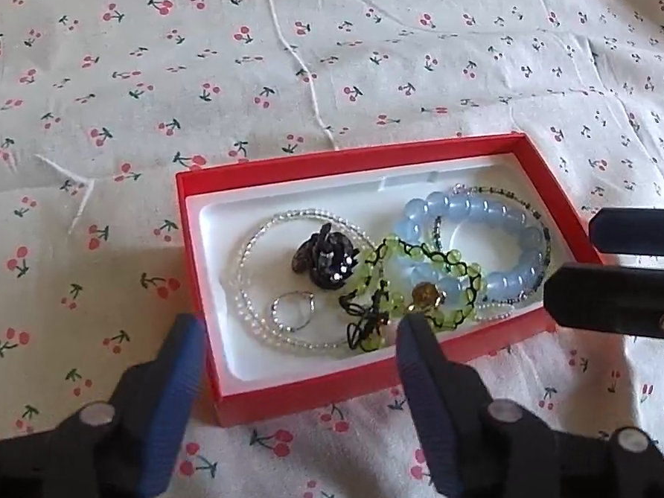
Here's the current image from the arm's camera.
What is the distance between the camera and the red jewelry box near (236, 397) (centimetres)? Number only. 13.5
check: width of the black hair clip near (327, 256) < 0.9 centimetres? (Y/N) N.
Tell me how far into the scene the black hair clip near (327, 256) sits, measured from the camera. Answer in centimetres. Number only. 17.2
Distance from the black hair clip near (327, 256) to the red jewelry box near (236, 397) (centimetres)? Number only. 6.4
